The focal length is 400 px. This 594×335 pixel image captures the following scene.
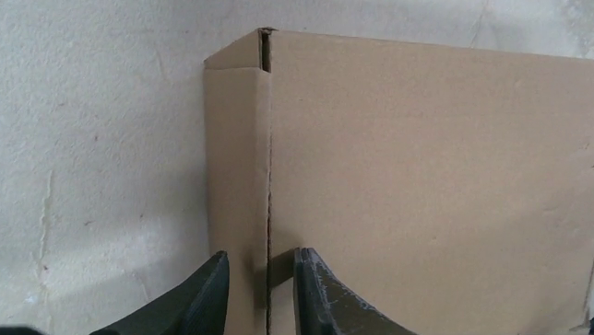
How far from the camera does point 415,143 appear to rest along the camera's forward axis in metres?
0.17

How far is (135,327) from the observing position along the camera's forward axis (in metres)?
0.08

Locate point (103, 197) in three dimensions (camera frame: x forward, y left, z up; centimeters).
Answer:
(16.4, 8.1, -1.3)

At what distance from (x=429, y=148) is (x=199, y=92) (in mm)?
103

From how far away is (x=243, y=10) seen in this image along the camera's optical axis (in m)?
0.18

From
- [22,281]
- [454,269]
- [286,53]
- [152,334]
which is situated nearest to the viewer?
[152,334]

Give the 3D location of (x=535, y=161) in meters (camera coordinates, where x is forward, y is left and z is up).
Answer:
(0.213, -0.127, 0.003)

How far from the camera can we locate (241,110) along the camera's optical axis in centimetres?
14.1

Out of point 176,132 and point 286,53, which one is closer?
point 286,53

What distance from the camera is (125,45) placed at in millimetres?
159

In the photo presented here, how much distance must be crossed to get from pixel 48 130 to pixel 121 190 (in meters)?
0.04

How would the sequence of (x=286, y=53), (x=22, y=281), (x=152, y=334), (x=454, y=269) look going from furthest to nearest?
(x=454, y=269) → (x=22, y=281) → (x=286, y=53) → (x=152, y=334)

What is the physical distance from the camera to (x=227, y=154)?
0.512 feet

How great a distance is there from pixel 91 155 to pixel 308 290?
10.9 cm

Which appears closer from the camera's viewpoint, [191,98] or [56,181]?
[56,181]

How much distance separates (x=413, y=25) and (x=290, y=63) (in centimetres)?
13.2

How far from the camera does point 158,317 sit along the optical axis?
8.2cm

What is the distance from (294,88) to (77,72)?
8.6cm

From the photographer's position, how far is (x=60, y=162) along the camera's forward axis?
0.15m

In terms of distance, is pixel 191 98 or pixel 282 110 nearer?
pixel 282 110

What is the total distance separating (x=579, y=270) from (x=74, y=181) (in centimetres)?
30.6

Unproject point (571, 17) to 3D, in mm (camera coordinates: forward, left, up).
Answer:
(314, -211, 116)

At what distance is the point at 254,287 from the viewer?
142 mm
